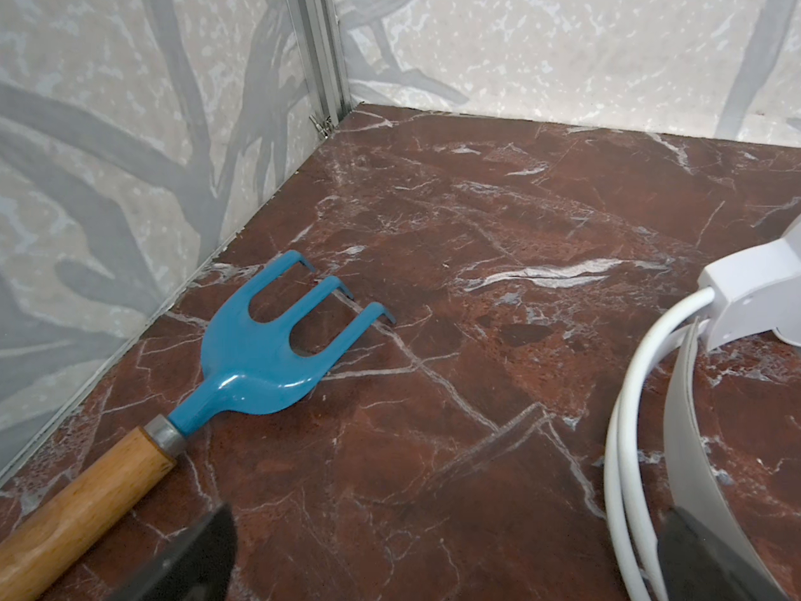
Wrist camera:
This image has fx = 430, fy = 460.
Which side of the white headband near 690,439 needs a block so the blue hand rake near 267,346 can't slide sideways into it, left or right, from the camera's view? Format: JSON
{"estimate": "left"}
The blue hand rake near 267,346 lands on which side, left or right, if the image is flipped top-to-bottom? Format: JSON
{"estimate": "left"}
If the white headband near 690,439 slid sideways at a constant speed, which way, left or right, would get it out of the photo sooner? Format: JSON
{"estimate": "right"}
